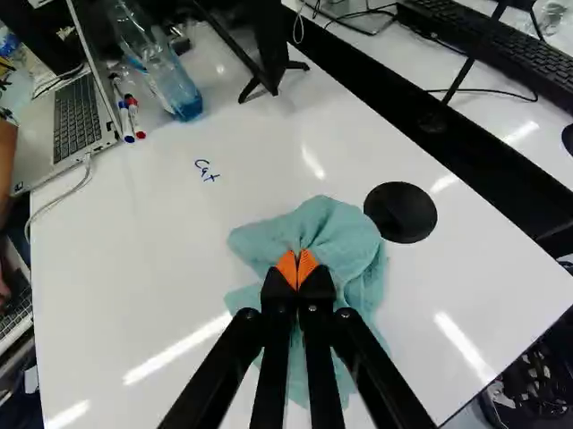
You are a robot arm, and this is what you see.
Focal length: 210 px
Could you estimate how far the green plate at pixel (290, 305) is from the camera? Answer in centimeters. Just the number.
not in this picture

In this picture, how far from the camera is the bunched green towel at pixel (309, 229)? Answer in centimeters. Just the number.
20.7

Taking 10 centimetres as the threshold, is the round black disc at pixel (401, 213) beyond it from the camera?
yes

